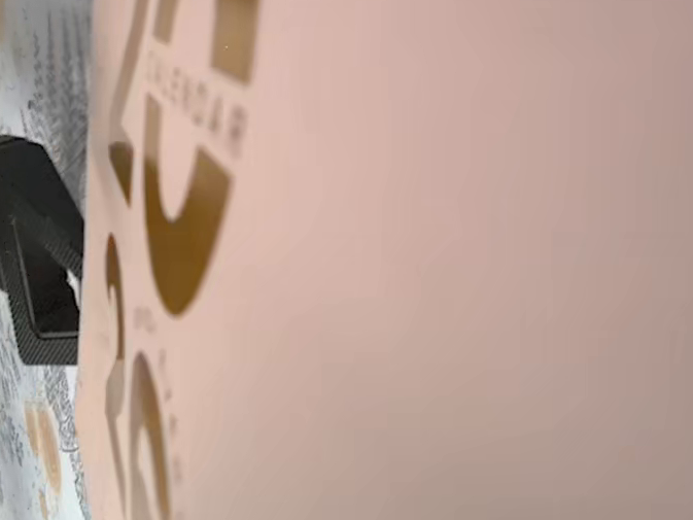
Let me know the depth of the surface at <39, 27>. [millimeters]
221 mm
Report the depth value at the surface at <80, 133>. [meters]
0.200 m
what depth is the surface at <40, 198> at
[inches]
7.3 in
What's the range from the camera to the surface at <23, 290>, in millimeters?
200 mm
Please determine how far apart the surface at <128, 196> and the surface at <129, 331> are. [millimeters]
20 mm
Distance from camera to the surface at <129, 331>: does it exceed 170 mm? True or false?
False
